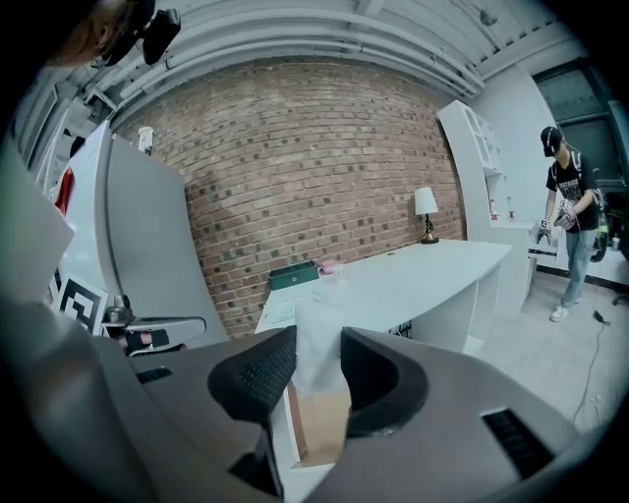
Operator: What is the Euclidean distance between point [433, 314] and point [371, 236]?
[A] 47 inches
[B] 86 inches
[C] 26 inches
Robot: [C] 26 inches
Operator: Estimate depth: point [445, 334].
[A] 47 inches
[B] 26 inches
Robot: [B] 26 inches
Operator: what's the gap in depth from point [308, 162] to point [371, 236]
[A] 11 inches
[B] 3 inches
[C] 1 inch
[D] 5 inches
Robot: [D] 5 inches
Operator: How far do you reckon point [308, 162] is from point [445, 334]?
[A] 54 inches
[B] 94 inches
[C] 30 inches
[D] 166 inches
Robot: [A] 54 inches
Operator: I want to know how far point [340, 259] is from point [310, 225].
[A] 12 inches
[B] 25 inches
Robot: [A] 12 inches
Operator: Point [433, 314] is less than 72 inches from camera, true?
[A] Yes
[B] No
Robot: [A] Yes
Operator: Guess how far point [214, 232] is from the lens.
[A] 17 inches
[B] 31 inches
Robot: [B] 31 inches
